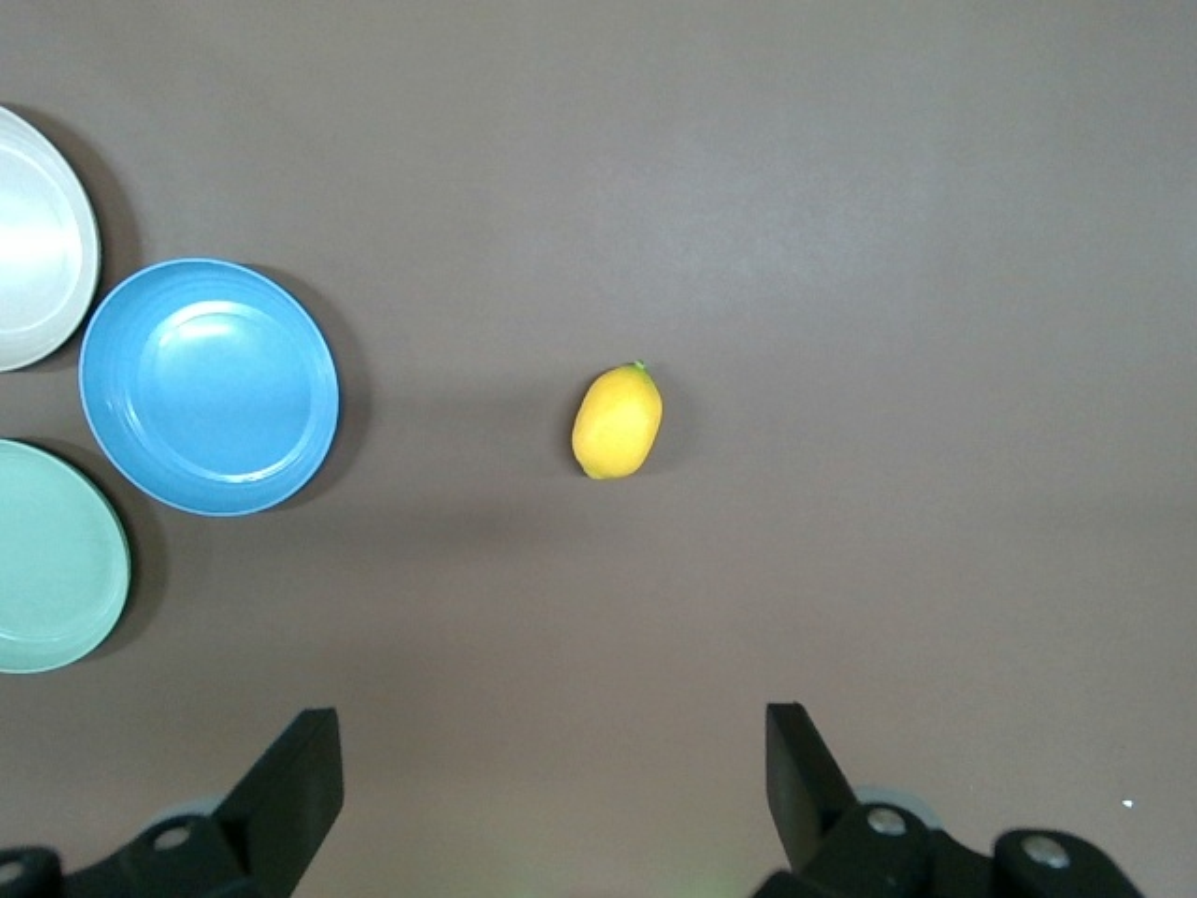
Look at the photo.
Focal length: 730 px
Input: To bring the blue plate near (206, 365) to the middle of the view, should the image content be dragged right or left?
Output: Right.
Input: Which would be less likely to stick out past the edges of a small coaster if placed on it, the blue plate near (206, 365) or the lemon?
Output: The lemon.
Input: If the blue plate near (206, 365) and the lemon were moved into a crowded drawer, which would need the larger clear patch, the blue plate near (206, 365) or the lemon?
Output: The blue plate.
